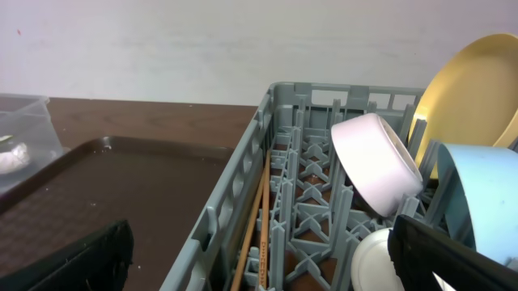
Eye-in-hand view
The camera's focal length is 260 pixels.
**how far ahead of the gripper tips is the chopsticks @ <265, 213> along its axis
a) 11.8in
b) 6.8in
c) 20.4in**
b

**left/right distance from the fingertips to the chopsticks @ <265, 213>**
0.3in to the right

